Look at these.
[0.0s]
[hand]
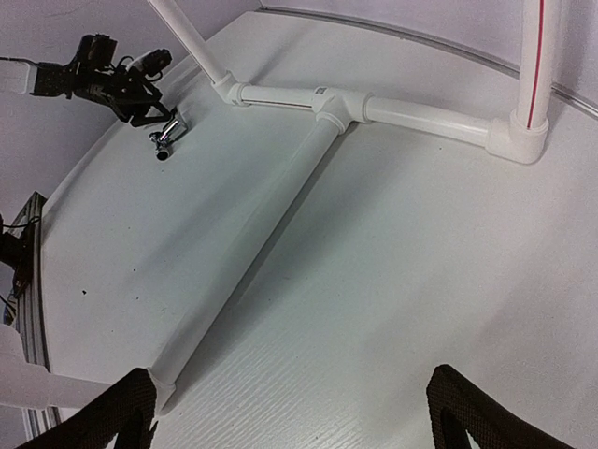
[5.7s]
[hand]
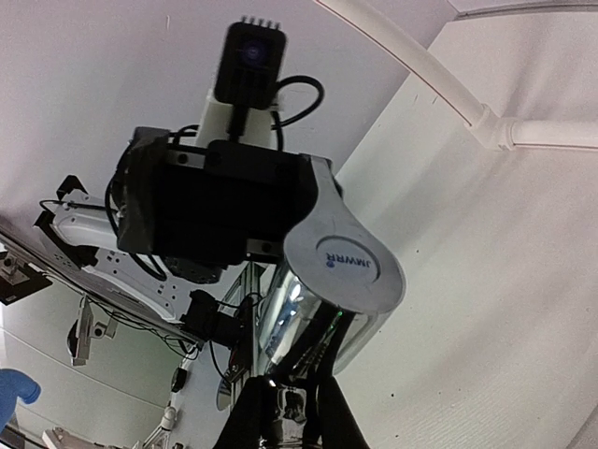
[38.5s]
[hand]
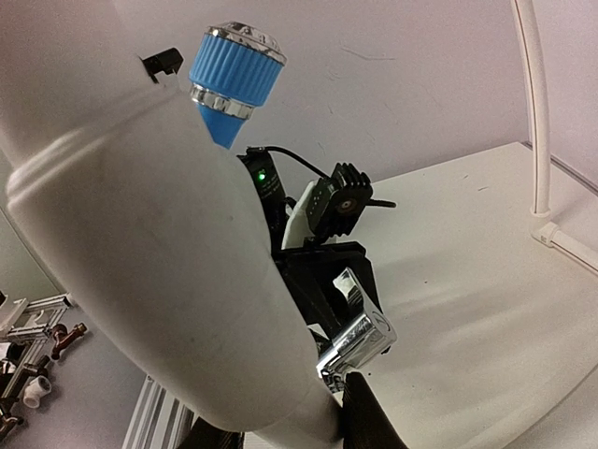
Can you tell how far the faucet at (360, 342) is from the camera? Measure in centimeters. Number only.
20
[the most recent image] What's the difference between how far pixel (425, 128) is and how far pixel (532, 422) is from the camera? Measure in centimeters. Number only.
46
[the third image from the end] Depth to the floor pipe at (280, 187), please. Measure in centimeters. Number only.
30
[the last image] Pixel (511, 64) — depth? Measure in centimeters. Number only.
57
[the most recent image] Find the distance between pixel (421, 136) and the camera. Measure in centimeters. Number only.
68
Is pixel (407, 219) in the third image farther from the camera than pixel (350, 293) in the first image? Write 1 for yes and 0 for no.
1
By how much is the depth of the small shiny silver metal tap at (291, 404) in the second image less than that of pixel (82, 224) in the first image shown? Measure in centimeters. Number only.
40
